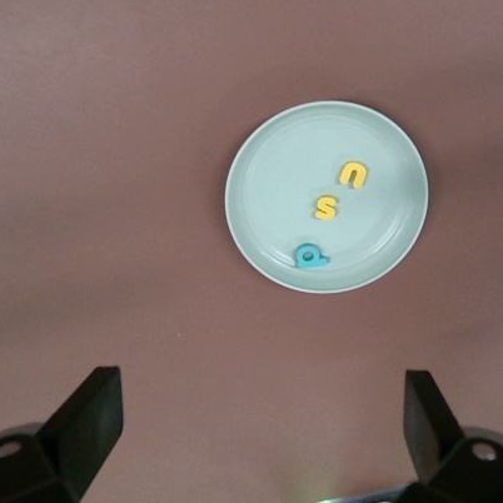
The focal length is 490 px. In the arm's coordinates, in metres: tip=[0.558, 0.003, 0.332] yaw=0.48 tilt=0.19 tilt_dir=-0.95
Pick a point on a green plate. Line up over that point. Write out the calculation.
Green plate: pixel (287, 180)
Going straight down, the gripper lands at: (275, 163)
Gap right in the image ~ 0.011 m
Gap up in the image ~ -0.018 m
Image right, in the arm's axes = (cos(yaw), sin(yaw)) = (cos(0.48), sin(0.48)) = (0.887, 0.462)
Image up, in the arm's axes = (-sin(yaw), cos(yaw)) = (-0.462, 0.887)
Move = gap right * image right + gap up * image up = 0.011 * (0.887, 0.462) + (-0.018) * (-0.462, 0.887) = (0.018, -0.011) m
Goal = tip + move = (0.558, 0.003) + (0.018, -0.011) = (0.576, -0.008) m
Length of the move = sqrt(0.018**2 + (-0.011)**2) = 0.021 m
Lined up before the move (within 0.02 m)? 0.021 >= 0.02, so no
